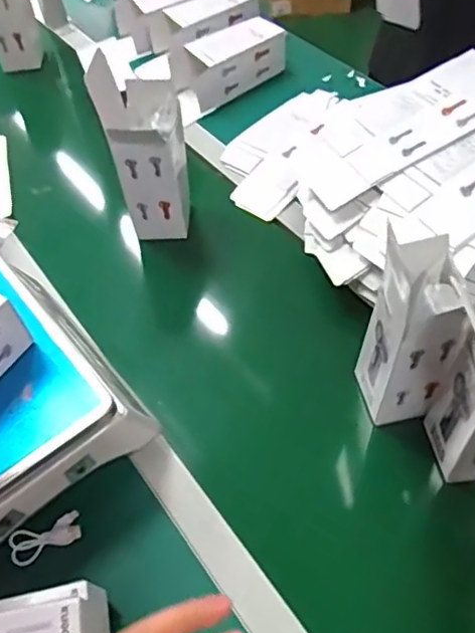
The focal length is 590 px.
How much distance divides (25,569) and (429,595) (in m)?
0.46

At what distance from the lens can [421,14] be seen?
0.87m

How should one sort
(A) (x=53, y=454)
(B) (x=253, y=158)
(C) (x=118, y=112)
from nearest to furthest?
(A) (x=53, y=454) → (C) (x=118, y=112) → (B) (x=253, y=158)

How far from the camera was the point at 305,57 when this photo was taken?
1042 mm

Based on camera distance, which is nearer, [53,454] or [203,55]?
[53,454]

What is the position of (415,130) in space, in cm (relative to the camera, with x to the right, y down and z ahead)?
(21.4, -22.5, 72.4)

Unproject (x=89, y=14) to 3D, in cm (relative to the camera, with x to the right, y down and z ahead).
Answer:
(-32.6, -66.2, 130.2)

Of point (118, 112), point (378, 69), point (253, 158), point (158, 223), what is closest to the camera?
point (118, 112)

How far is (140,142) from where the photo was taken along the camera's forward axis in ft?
2.28

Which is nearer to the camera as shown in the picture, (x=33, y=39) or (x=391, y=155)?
(x=391, y=155)

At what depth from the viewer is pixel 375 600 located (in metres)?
0.72

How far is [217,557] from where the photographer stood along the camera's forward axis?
563 millimetres

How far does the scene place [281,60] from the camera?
1.04 meters

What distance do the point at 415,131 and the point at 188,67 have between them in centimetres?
42.9

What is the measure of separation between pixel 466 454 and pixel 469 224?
250 millimetres

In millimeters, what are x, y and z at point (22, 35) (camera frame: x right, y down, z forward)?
(-391, -511, 1077)

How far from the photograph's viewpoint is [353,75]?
3.364ft

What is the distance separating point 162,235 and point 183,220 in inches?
1.40

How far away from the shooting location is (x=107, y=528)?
579 millimetres

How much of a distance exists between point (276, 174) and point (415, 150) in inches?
8.80

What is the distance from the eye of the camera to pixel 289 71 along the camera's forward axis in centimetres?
105.5

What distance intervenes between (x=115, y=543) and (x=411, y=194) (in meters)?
0.49

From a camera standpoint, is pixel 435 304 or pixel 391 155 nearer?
pixel 435 304
